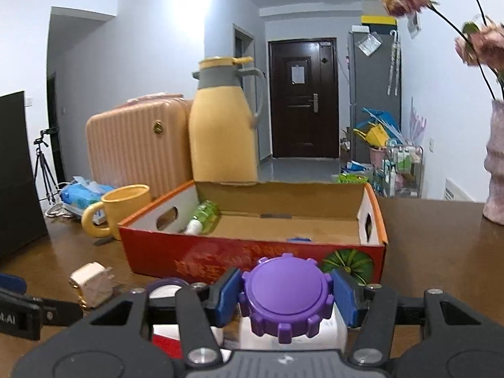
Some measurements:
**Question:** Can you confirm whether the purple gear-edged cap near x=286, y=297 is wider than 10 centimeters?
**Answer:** Nope.

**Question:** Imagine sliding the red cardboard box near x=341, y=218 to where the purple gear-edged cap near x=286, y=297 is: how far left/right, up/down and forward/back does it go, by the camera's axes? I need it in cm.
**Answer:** Left: 9.7 centimeters, down: 2.2 centimeters, back: 36.7 centimeters.

